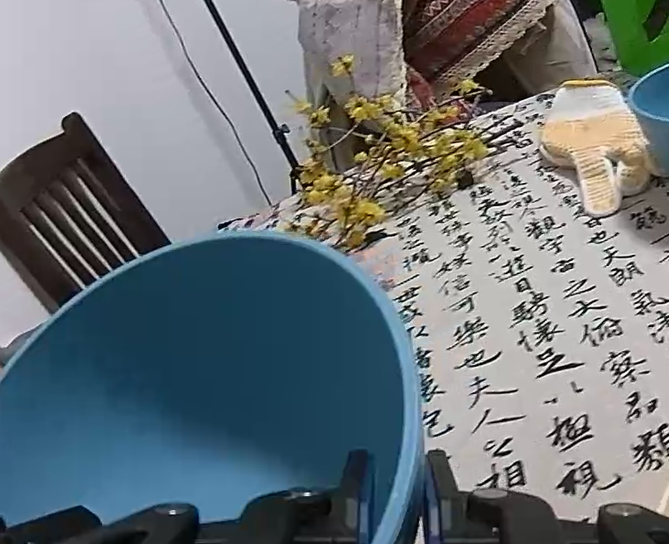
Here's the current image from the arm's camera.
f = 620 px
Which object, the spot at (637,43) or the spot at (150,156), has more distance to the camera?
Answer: the spot at (150,156)
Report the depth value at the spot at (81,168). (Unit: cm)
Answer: 117.1 cm
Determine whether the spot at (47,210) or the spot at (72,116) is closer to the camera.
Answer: the spot at (47,210)
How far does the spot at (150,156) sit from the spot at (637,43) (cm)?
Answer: 128.3 cm
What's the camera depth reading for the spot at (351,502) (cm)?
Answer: 10.3 cm
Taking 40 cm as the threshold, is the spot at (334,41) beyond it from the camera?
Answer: yes
